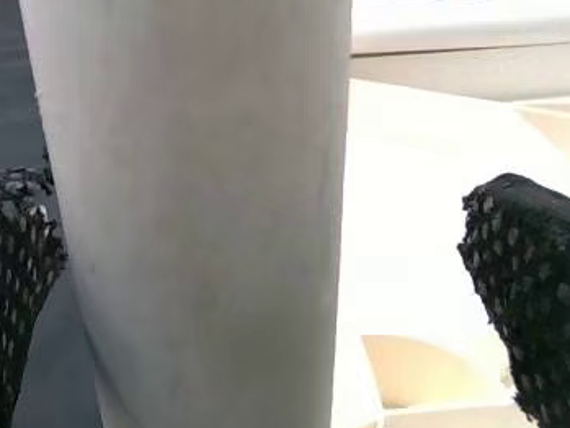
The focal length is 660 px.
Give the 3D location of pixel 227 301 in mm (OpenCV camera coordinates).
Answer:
(-7, 10, 77)

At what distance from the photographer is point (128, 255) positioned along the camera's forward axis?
7.4cm

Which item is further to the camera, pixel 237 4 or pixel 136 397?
pixel 136 397

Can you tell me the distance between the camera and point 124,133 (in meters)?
0.07

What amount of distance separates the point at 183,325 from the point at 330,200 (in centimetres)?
2.3

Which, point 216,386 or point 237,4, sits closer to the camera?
point 237,4

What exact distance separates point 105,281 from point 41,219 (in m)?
0.01

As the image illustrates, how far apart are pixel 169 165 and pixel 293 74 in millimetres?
16

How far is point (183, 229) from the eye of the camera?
0.07m

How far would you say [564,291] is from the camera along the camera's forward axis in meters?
0.08

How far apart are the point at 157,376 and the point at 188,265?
18 mm

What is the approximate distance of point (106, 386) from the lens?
0.09 meters

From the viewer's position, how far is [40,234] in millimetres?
85

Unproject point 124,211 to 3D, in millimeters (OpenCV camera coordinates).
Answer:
(-17, 0, 70)

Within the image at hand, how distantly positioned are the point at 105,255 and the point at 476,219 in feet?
0.18

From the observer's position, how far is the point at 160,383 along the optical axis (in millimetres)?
84

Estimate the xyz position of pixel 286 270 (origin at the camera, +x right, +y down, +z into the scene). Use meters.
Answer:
(0.000, 0.007, 0.079)

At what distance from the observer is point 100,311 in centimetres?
8.2

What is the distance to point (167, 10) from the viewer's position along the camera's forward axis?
0.06m
